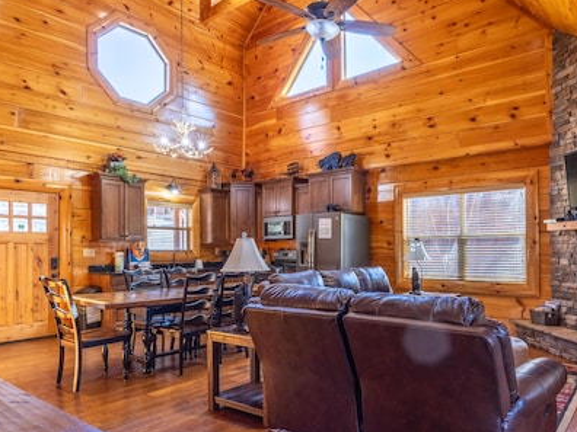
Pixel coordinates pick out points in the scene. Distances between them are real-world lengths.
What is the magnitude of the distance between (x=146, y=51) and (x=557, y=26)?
241 inches

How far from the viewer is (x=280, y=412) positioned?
2.69 meters

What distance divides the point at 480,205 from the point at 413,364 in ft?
14.5

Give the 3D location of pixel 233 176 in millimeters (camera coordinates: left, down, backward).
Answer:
(1005, -728, -8598)

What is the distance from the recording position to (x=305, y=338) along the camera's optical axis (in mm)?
2376

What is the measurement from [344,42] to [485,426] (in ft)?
22.7

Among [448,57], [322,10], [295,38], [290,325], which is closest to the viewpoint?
[290,325]

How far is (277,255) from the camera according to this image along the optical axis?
766cm

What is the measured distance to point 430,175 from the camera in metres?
6.28

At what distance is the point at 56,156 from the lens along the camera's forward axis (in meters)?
6.60

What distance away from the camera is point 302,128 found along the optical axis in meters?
7.94

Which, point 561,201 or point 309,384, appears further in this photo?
point 561,201

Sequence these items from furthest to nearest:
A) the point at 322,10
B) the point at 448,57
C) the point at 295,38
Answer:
1. the point at 295,38
2. the point at 448,57
3. the point at 322,10

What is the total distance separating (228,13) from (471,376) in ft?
26.9

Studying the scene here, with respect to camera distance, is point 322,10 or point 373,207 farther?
point 373,207

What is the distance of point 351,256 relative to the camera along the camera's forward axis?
6579 mm

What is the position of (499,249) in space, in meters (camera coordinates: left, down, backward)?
(-2.83, 0.45, -5.58)

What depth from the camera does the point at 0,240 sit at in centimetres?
615

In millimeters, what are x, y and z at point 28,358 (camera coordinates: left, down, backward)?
(2920, 1639, -5190)

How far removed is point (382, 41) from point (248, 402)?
588 centimetres

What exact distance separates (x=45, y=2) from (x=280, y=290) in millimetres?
6053

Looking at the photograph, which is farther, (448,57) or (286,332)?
(448,57)

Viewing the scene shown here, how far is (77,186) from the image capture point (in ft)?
22.3
